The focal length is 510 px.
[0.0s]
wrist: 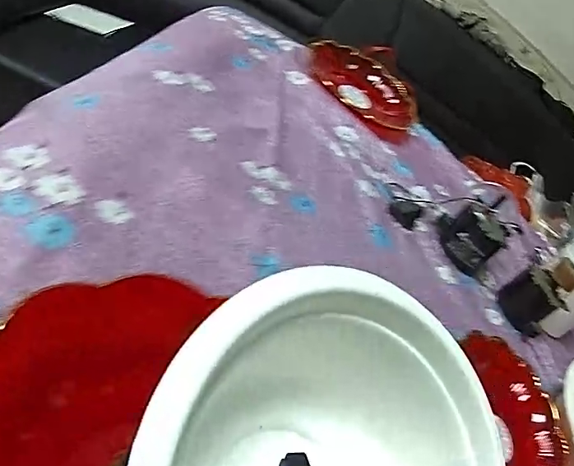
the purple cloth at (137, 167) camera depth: 31.7 cm
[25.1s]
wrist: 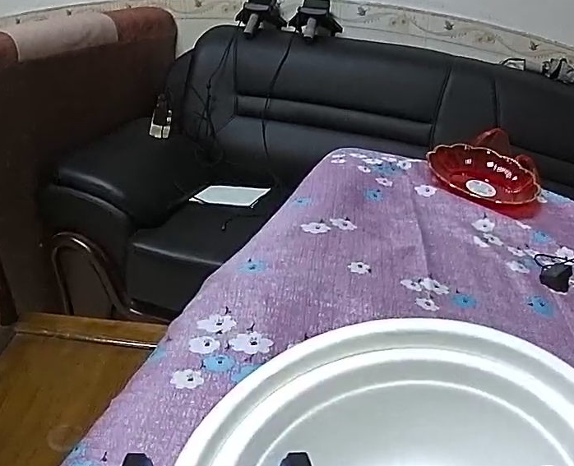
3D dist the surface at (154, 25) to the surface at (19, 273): 96.3 cm
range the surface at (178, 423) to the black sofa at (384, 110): 135.4 cm
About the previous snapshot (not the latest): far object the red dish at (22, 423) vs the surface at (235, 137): the surface at (235, 137)
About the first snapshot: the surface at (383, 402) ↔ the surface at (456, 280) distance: 36.0 cm
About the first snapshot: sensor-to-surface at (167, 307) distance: 21.0 cm
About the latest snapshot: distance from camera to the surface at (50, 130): 123.2 cm
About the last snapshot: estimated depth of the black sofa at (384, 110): 147.9 cm
